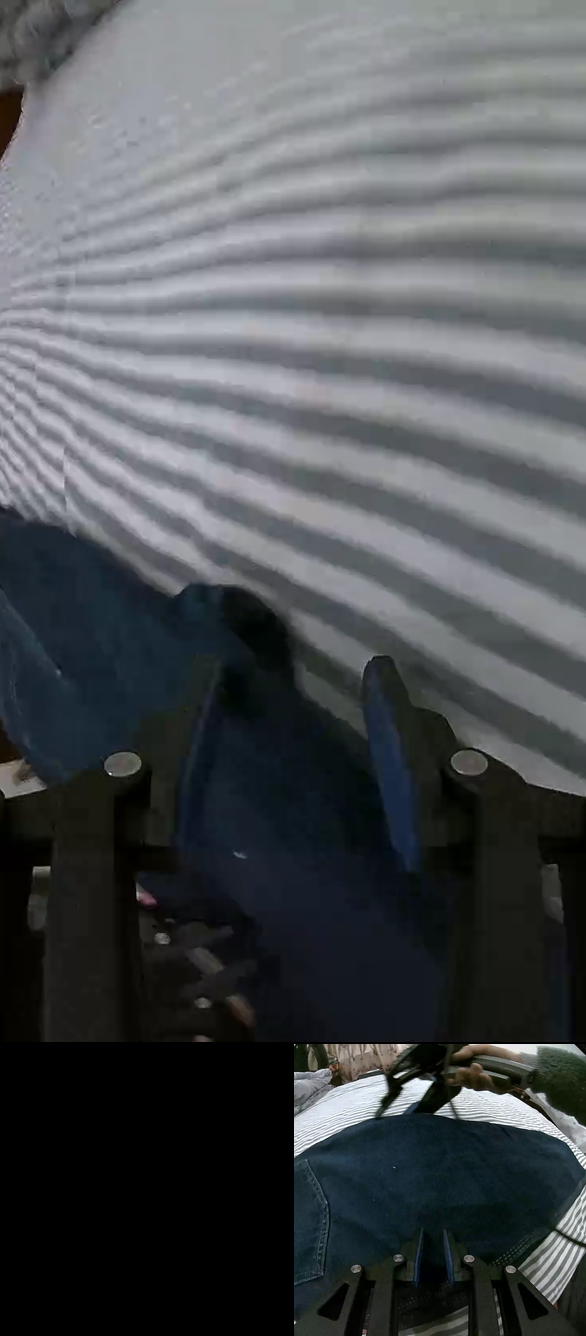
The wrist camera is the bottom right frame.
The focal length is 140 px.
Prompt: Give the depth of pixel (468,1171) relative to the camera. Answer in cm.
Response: Close to 16.4 cm.

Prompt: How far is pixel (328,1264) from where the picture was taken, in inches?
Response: Approximately 3.3 in.

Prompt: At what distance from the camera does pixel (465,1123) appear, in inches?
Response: Estimated at 8.6 in.

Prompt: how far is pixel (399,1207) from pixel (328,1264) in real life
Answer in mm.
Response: Around 95 mm.

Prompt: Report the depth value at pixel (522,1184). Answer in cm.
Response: Maybe 16.8 cm.

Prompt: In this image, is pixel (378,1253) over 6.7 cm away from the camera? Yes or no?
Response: yes

